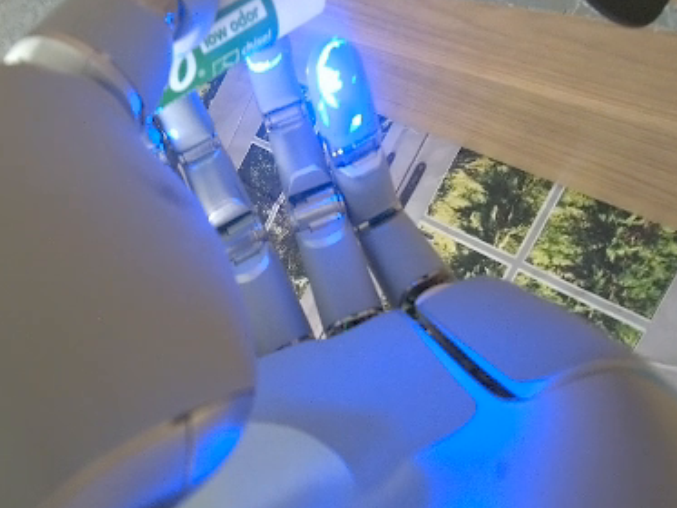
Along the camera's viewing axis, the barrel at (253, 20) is 12 centimeters out.
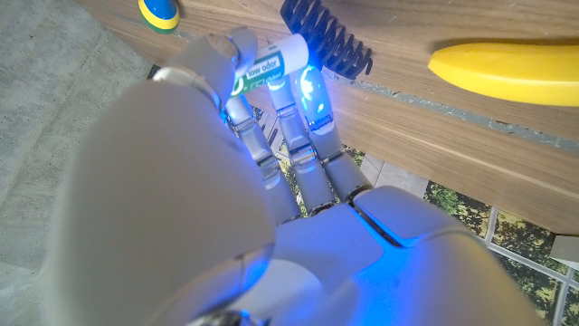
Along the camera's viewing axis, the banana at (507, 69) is 15 centimeters out.
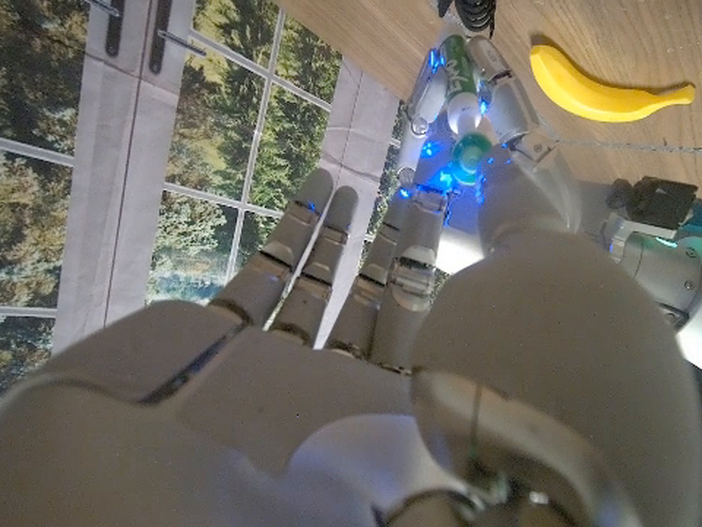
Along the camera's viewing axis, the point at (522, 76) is 43 centimeters out.
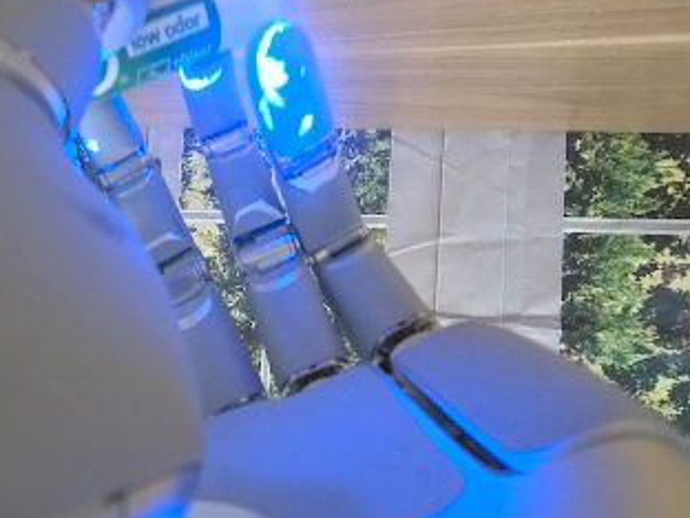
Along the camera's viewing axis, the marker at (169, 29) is 13 centimeters out.
